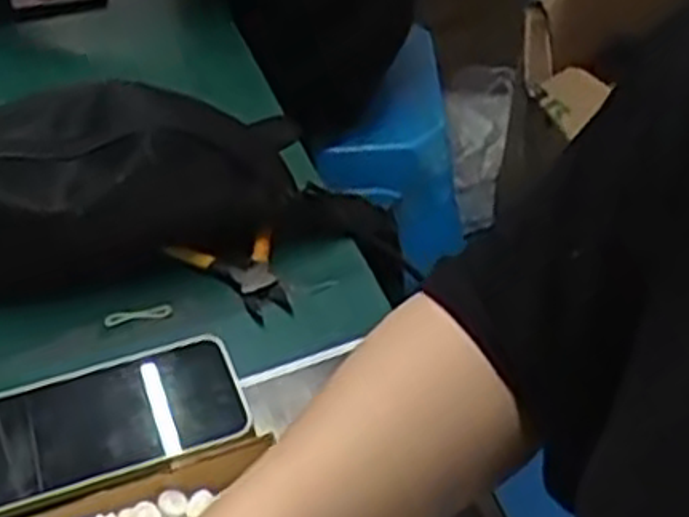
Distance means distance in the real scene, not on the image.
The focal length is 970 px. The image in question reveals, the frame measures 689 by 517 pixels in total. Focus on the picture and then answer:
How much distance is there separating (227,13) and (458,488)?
595mm

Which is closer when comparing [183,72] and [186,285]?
[186,285]

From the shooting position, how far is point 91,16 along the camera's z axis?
0.84 meters

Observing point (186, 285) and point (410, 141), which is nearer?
point (186, 285)

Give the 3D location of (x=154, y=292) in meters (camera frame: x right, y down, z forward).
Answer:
(-0.119, 0.021, 0.601)

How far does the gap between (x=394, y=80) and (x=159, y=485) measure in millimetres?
746

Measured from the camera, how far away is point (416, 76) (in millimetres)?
1143

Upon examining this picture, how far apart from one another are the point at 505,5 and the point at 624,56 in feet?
0.87

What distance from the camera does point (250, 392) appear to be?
54.6cm

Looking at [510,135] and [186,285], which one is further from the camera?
[510,135]

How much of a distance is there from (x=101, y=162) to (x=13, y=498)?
0.657ft

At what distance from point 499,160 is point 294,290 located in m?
0.96

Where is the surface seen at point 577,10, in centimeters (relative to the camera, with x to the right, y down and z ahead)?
(31.0, -33.0, 131.0)

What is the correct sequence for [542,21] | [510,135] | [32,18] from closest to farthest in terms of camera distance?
[32,18] < [542,21] < [510,135]

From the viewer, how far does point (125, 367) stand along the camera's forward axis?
55.2cm

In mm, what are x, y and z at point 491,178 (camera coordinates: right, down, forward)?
(229, -124, 1524)

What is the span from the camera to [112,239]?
58.2 centimetres

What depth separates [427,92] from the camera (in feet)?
3.75

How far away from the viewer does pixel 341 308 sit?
60.9 cm

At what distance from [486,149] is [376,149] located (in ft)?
1.45

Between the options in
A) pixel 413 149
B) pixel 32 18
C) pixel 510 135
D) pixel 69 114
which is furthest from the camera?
pixel 510 135

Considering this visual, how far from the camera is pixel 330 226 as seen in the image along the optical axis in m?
0.64

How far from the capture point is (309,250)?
2.051ft
